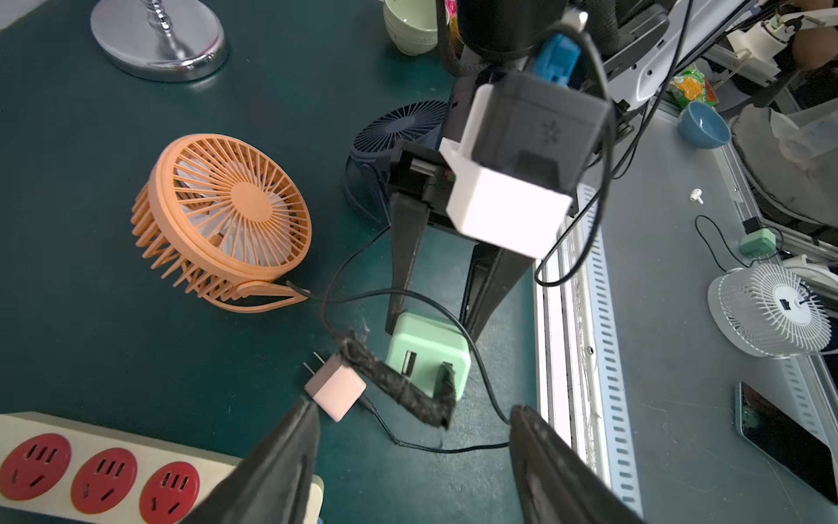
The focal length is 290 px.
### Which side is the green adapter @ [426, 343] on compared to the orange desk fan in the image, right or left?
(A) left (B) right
B

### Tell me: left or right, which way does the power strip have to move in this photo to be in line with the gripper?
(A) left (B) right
B

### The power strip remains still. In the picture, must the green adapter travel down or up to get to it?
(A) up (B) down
B

